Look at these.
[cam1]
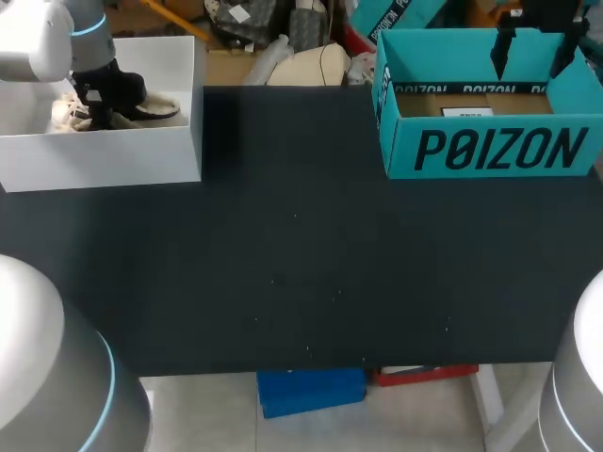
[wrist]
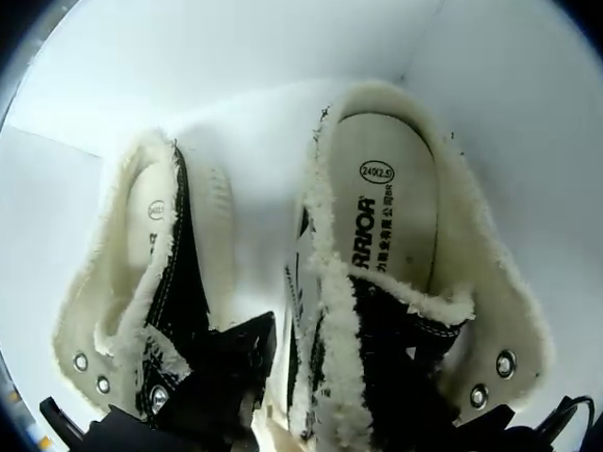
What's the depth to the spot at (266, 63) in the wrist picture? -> about 13.5 cm
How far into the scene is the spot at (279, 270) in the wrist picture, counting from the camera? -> about 13.0 cm
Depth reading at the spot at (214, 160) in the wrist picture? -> about 13.4 cm
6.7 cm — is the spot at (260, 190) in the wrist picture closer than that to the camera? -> no
